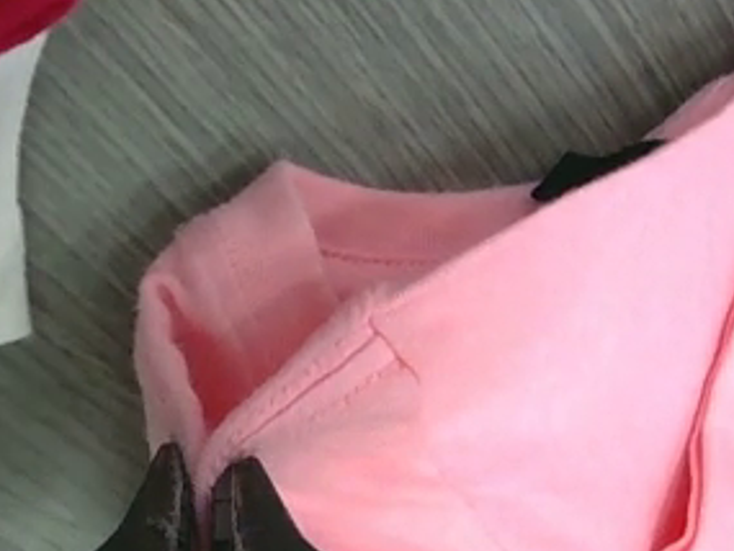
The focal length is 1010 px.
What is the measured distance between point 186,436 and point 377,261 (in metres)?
0.05

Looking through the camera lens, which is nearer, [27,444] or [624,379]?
[27,444]

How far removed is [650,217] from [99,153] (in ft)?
0.35

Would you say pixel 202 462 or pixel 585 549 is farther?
pixel 585 549

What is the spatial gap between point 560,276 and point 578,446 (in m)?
0.04

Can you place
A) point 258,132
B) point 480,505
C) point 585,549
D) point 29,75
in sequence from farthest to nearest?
point 585,549, point 480,505, point 258,132, point 29,75

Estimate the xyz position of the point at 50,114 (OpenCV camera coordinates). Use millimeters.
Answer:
(-48, -25, 152)

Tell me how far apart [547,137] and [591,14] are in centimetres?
2.5

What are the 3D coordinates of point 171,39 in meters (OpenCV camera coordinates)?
(-0.031, -0.037, 0.161)

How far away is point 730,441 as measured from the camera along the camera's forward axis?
0.23m

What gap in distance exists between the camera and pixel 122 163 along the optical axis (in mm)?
159

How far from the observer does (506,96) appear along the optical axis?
19.6 centimetres

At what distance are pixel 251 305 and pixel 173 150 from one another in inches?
1.10

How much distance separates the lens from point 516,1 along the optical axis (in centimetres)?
19.4

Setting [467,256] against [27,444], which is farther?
[467,256]

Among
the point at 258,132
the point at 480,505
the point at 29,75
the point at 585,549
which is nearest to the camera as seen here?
the point at 29,75

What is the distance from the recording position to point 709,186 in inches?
8.27

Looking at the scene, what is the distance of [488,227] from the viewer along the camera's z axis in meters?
0.19

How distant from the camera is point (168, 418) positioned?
0.15 m

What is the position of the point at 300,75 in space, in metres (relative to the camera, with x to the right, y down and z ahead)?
(-0.012, -0.033, 0.173)

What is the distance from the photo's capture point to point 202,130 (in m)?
0.17

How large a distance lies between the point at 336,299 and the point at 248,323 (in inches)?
0.67

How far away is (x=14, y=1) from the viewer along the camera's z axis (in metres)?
0.09
